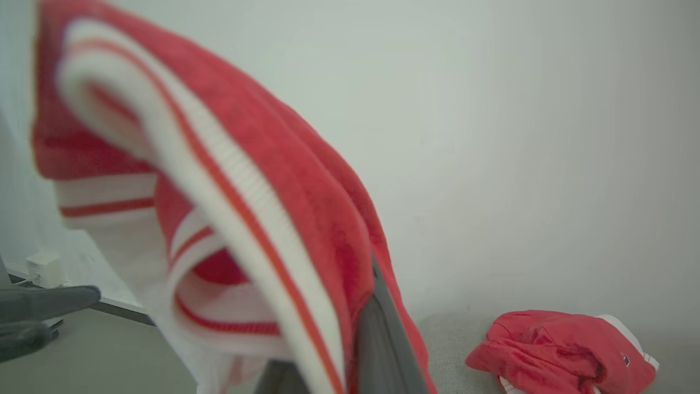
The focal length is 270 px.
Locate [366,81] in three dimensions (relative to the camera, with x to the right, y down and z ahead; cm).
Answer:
(3.1, -23.5, 45.9)

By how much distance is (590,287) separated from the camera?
19.32 inches

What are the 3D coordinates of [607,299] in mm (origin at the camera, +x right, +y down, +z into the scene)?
(503, 160, 491)

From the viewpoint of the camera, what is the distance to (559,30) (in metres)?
0.382

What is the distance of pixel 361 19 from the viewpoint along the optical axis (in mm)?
431

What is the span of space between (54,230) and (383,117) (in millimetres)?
962

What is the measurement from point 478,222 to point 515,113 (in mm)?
195

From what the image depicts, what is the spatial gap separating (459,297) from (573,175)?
0.997 feet

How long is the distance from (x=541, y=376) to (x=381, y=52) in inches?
19.14

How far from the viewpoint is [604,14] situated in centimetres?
36.2

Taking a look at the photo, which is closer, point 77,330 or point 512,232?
point 512,232

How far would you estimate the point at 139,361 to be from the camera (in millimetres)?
676

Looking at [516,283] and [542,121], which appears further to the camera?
[516,283]

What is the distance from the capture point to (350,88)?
467 millimetres

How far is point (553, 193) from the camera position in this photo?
1.493 ft

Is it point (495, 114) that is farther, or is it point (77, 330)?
point (77, 330)

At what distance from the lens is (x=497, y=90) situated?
0.425 metres
